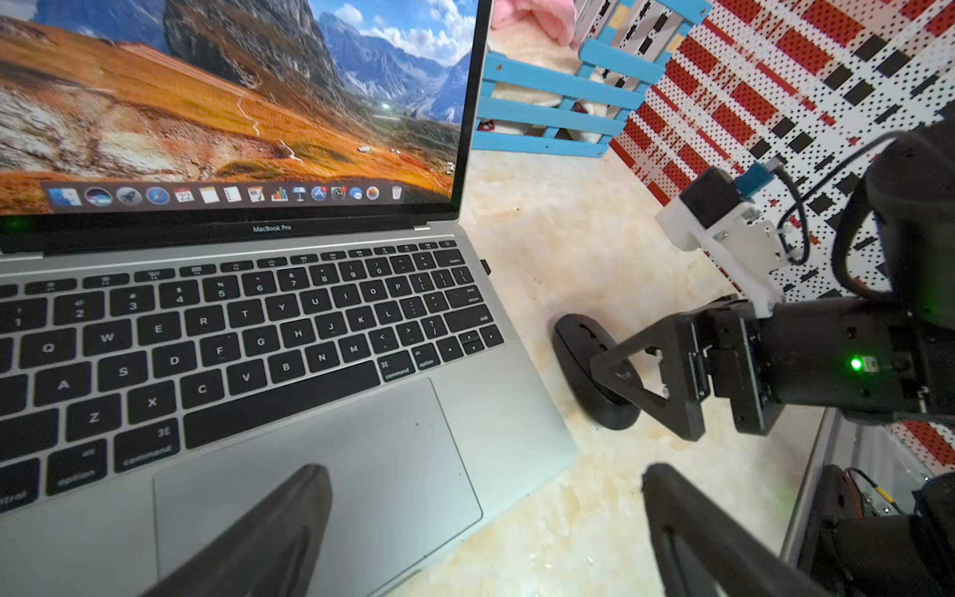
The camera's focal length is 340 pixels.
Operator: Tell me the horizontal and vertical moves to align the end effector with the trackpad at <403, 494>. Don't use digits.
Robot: left four centimetres; down nine centimetres
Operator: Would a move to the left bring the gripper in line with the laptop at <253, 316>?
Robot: yep
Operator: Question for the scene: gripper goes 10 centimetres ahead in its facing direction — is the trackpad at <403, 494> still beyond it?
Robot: nope
